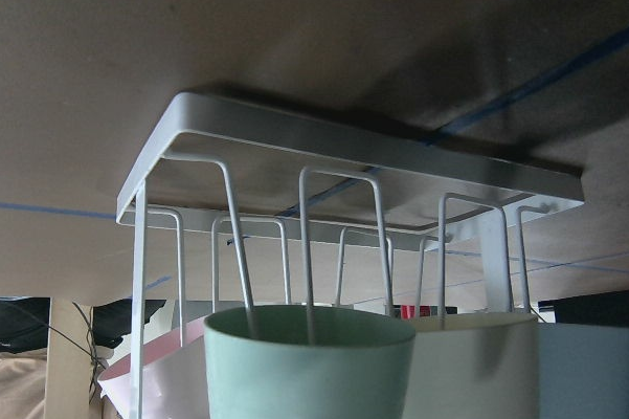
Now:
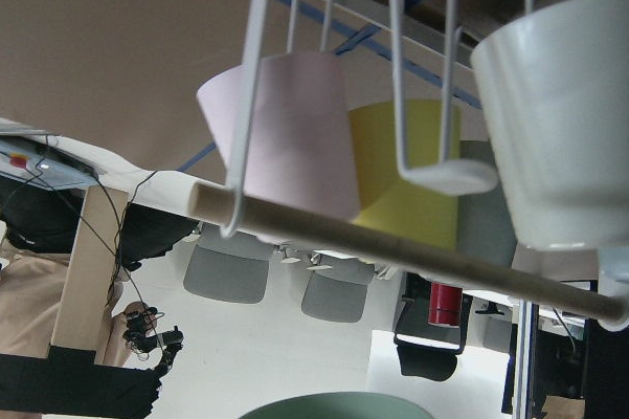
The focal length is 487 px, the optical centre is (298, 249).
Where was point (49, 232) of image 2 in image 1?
[24, 331]
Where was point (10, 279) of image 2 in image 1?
out of view
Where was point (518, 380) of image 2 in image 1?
hidden
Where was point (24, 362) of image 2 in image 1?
out of view
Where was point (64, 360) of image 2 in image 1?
out of view
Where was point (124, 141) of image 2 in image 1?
[66, 293]
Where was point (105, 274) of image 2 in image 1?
[82, 374]
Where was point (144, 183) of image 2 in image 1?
hidden
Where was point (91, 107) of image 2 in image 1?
[25, 283]
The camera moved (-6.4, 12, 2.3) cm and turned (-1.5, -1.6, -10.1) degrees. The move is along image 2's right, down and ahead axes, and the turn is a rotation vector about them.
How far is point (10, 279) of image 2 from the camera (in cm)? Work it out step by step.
In image 1: out of view, so can't triangulate
Depth by eye ≈ 153.7 cm
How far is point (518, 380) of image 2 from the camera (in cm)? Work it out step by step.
In image 1: hidden, so can't triangulate
Depth by eye ≈ 100.8 cm
